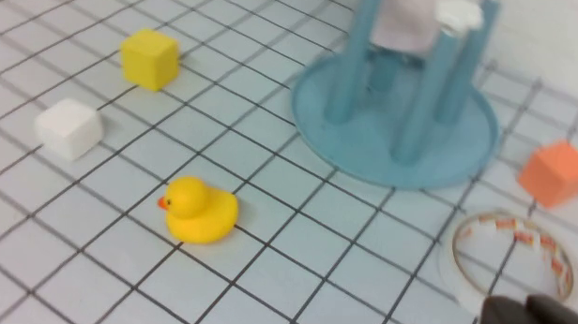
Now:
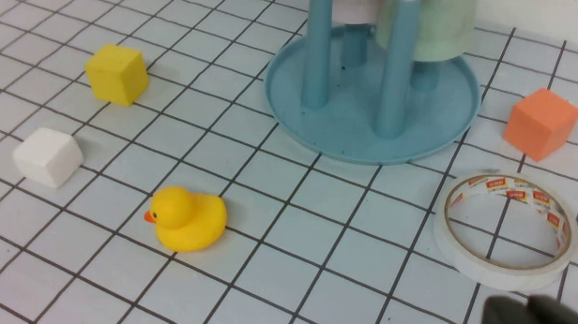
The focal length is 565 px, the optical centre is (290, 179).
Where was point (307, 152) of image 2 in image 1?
[323, 164]
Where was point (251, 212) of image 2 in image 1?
[262, 214]
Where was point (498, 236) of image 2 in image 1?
[501, 275]
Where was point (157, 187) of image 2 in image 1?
[172, 175]
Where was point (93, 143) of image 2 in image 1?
[115, 122]
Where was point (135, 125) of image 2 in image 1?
[159, 111]
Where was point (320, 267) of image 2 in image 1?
[322, 278]
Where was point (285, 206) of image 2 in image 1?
[295, 214]
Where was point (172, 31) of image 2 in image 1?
[208, 27]
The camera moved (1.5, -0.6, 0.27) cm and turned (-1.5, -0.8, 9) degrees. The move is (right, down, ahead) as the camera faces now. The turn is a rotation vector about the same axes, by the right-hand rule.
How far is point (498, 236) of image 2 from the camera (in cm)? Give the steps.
Same point in image 1: (501, 275)
Lens distortion: small
Corrected for the turn = (501, 275) rotated by (1.5, 0.8, -9) degrees = (521, 226)
Parallax in x = 521 - 498 = 23 px
Pixels from centre = 521 - 290 = 231 px
Depth = (focal length * move right - pixels from centre * move ahead) / parallax = (565 * 1.5 - 231 * 0.27) / 23 = (847.5 - 62.37) / 23 = 785.13 / 23 = 34.1 cm
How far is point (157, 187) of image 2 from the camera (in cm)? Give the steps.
Same point in image 1: (172, 175)
Lens distortion: small
Corrected for the turn = (172, 175) rotated by (1.5, 0.8, -9) degrees = (180, 178)
Parallax in x = 180 - 157 = 23 px
Pixels from centre = 180 - 290 = -110 px
Depth = (focal length * move right - pixels from centre * move ahead) / parallax = (565 * 1.5 - (-110) * 0.27) / 23 = (847.5 - (-29.7)) / 23 = 877.2 / 23 = 38.1 cm
